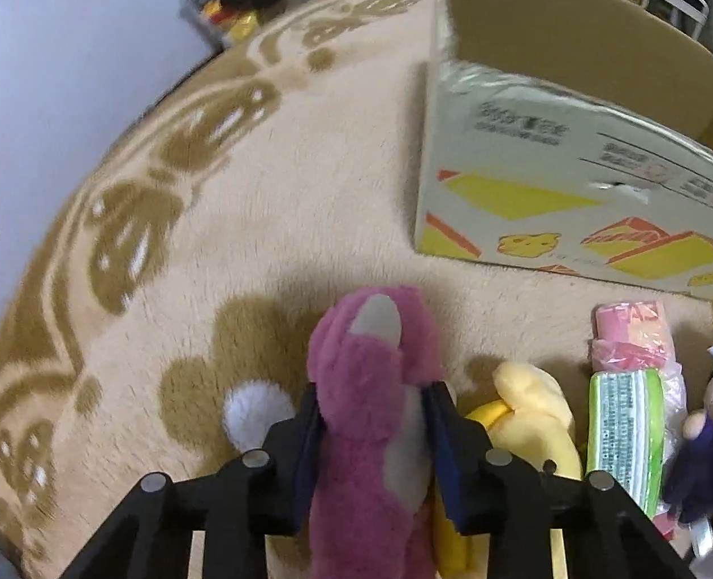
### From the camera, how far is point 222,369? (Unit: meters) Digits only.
0.156

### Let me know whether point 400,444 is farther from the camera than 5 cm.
yep

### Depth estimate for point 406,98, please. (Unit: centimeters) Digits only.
22.3

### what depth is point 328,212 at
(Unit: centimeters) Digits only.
19.1

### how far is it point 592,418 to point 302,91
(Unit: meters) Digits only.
0.270

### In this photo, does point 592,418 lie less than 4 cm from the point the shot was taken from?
nope

